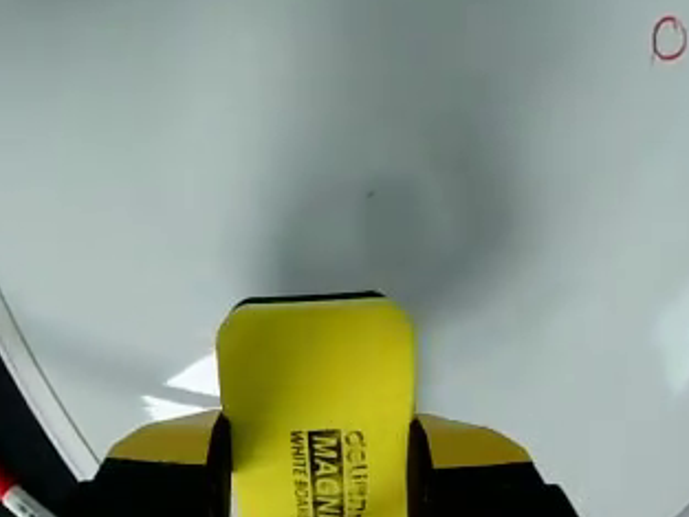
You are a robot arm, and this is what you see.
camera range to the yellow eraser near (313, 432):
10.0 cm
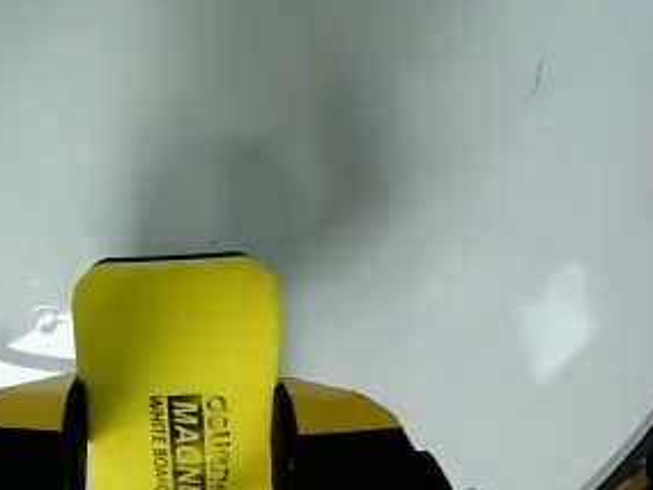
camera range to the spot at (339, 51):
17.7 cm
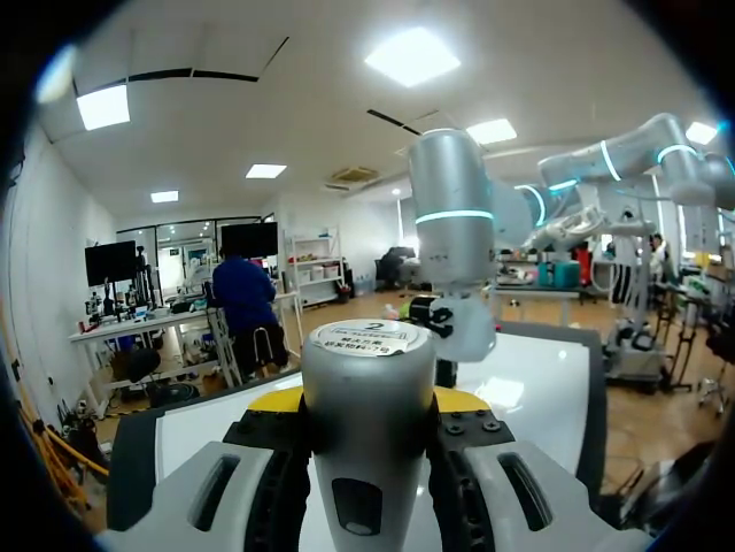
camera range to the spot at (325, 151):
315.6 cm
